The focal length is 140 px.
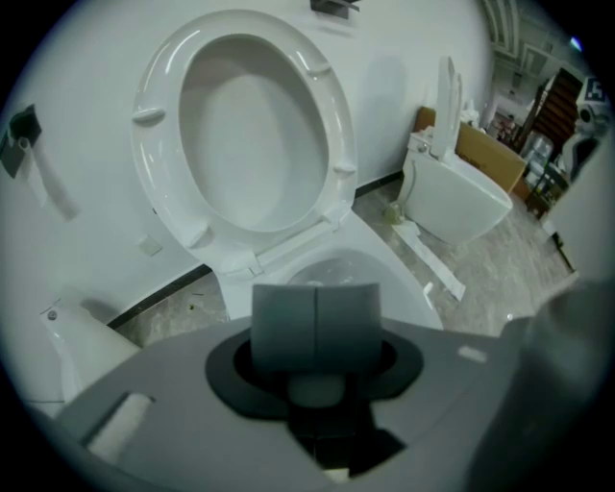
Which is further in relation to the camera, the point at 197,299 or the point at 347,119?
the point at 197,299

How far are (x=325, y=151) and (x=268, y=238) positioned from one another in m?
0.181

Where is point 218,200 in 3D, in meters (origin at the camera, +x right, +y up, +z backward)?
(-0.142, 0.065, -0.204)

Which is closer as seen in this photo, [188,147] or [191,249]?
[188,147]

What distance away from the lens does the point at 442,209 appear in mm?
617

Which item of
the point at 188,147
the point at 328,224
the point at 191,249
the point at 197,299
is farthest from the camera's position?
the point at 197,299

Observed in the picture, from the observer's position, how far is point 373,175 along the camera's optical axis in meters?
0.919

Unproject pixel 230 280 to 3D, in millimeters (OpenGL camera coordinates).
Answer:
(-167, -82, -282)

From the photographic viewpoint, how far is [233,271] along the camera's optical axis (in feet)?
0.811

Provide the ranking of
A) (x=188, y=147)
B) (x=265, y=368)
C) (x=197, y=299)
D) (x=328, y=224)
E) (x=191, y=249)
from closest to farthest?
(x=265, y=368), (x=188, y=147), (x=191, y=249), (x=328, y=224), (x=197, y=299)

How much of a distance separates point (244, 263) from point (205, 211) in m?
0.118

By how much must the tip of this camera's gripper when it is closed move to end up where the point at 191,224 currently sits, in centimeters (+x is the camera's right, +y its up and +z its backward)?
(-17.2, 7.8, -6.1)

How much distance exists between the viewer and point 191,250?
18.8 centimetres

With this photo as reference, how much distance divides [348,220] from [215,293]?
0.720m

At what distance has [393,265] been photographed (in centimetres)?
27.5

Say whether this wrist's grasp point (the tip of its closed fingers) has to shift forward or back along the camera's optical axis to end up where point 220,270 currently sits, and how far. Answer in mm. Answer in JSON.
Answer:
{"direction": "forward", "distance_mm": 122}

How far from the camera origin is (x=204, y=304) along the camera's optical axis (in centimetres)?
61.5

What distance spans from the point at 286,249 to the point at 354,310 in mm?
227

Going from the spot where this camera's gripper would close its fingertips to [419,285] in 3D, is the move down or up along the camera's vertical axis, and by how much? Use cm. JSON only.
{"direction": "down", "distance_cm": 3.5}

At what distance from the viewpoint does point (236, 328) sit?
80 mm

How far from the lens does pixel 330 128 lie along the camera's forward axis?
196 mm

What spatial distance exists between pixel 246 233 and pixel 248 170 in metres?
0.109

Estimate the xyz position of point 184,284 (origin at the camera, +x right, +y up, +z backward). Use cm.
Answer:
(-70.3, -24.7, -66.0)

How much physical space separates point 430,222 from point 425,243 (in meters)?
0.137

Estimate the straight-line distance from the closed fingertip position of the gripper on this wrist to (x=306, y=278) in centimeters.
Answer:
28.8

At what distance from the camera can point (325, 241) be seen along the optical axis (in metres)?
0.324
